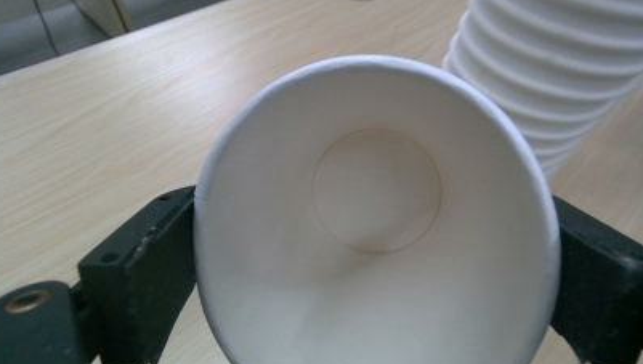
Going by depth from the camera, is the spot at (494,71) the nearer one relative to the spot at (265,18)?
Yes.

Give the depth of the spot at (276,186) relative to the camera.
9.5 cm.

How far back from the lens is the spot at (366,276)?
10.2 cm.

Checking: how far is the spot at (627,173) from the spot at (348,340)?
29.8 cm.

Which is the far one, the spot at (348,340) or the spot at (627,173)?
The spot at (627,173).

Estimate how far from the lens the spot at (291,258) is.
9.9 cm.

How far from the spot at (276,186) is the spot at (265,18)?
36.6 cm.

